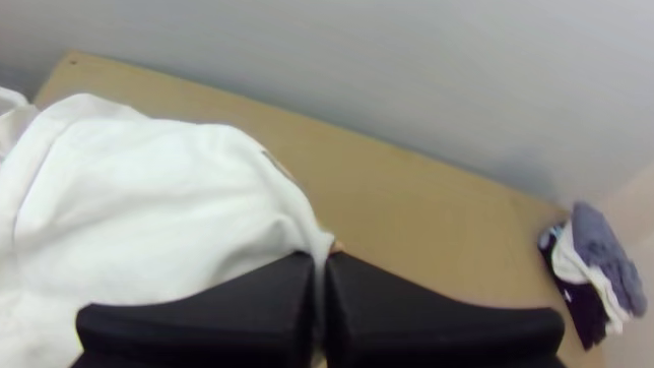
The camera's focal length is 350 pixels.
The spot at pixel (367, 148) — depth, in centimetres? Just the number.
58.5
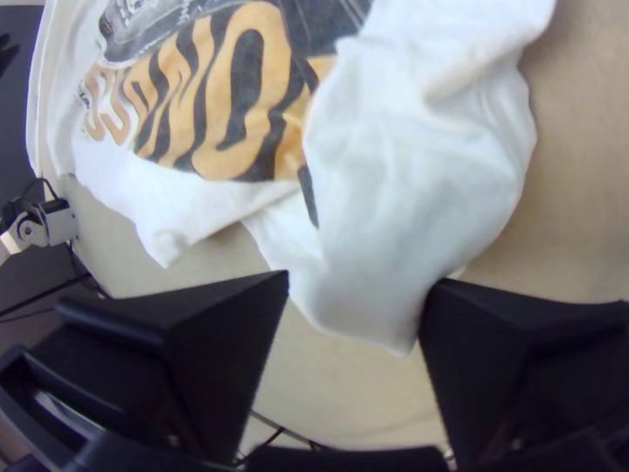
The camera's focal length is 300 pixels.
The shirt @ (418, 176) — depth, in centimetres? Just the number.
8.6
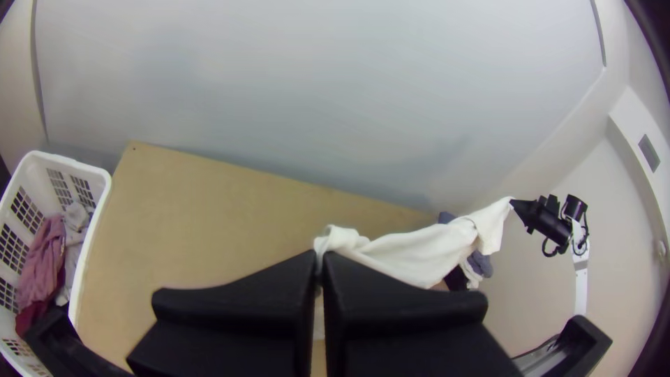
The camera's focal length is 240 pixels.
The spot at pixel (143, 75) — depth, in centimetres? Just the number.
37.7
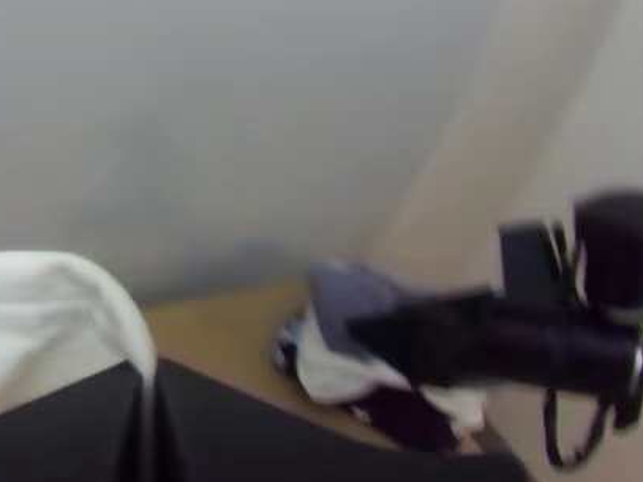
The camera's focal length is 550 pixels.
The spot at pixel (261, 136) — depth, in centimetres? Just the number.
70.5
